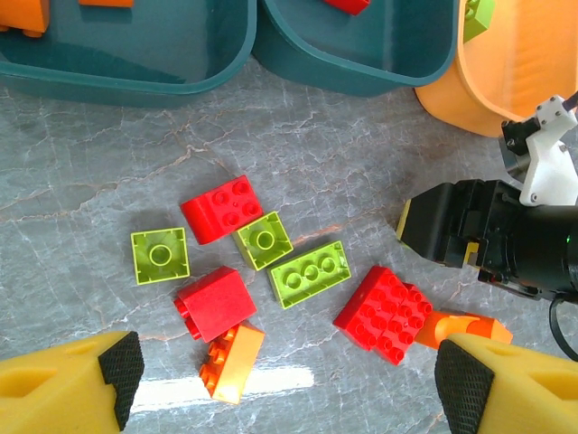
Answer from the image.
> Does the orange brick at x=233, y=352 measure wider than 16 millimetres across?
yes
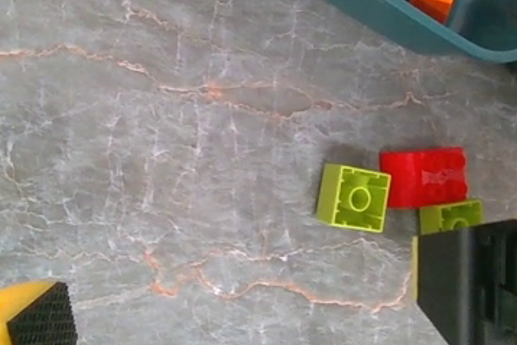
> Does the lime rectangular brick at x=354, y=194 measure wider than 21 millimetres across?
yes
